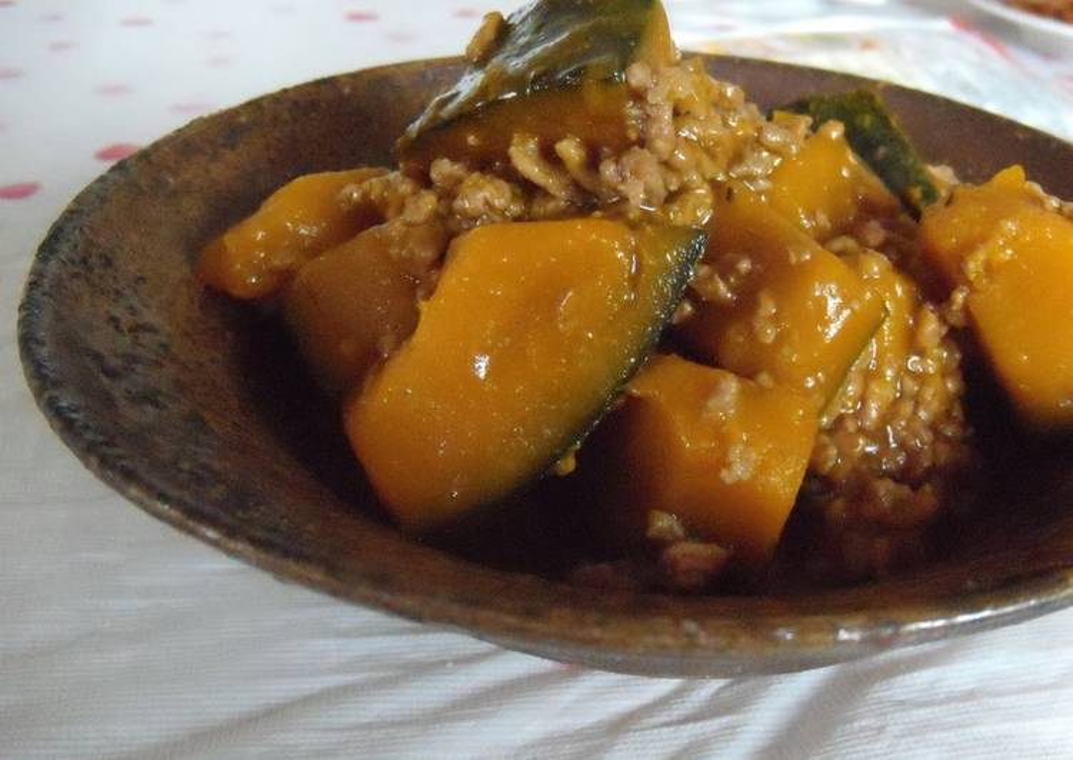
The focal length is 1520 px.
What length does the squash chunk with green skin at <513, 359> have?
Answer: About 5.0 cm
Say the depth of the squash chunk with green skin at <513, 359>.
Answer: About 18.8 cm
